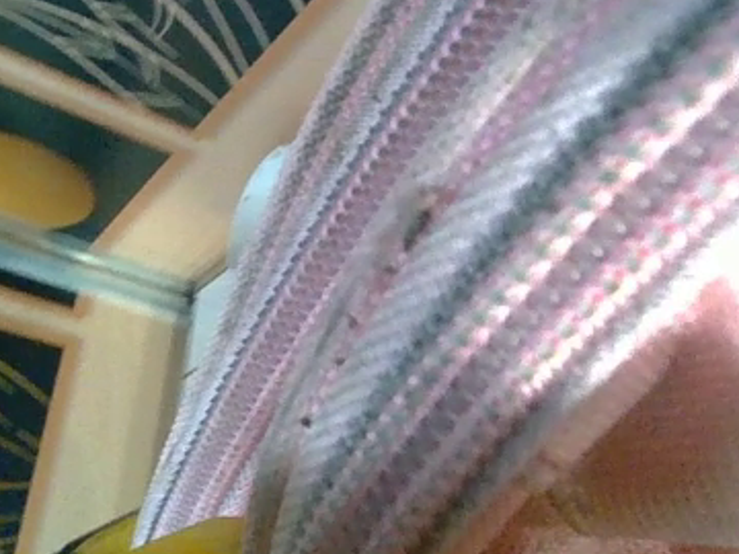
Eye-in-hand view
The point at (x=493, y=66) and the point at (x=109, y=353): how much farther off is the second one in inches? Answer in JSON.
=> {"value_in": 32}
Distance, the point at (x=694, y=415) to the point at (x=226, y=524) in inches? Answer in JSON.
=> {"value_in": 2}
So how far away from us is the point at (x=694, y=415) in this picture in inches? Answer in JSON.
=> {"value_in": 3}
Say the depth of the point at (x=584, y=513). Answer in inches. Answer in JSON.
=> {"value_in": 3}
Tell me: the point at (x=103, y=345) or the point at (x=226, y=524), which is nearer the camera? Answer in JSON.
=> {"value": "point at (x=226, y=524)"}
